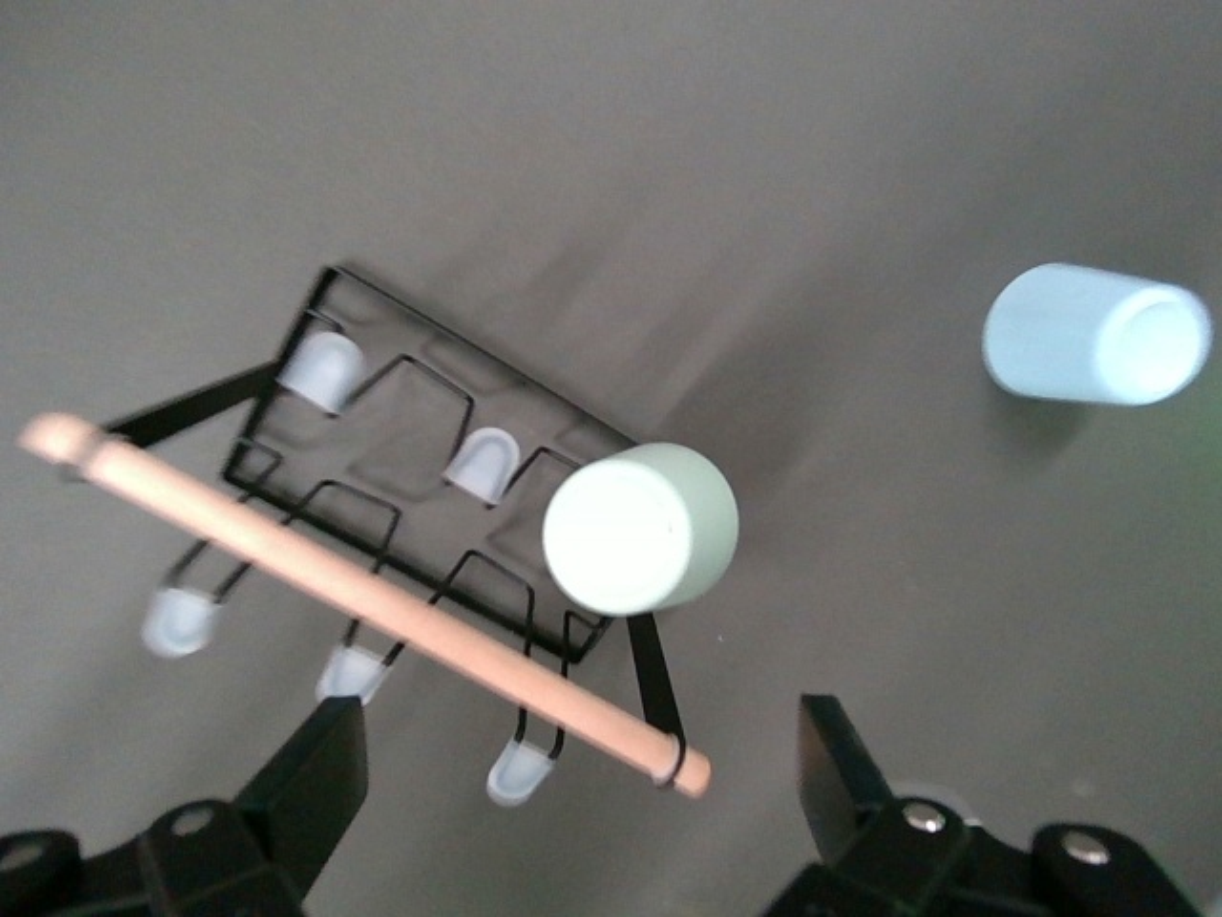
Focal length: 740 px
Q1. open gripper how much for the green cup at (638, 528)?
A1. 5.8 cm

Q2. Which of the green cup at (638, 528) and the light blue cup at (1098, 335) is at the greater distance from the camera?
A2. The light blue cup

